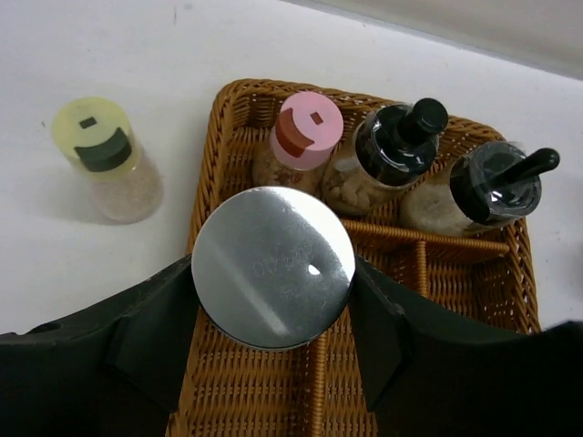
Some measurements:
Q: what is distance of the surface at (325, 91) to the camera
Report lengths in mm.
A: About 325mm.
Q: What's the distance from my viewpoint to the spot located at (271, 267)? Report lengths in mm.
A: About 125mm.
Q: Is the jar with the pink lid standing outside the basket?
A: No, it's inside the basket
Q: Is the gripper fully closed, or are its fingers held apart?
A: Open, with its fingers apart
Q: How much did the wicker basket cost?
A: Can't tell from the photo
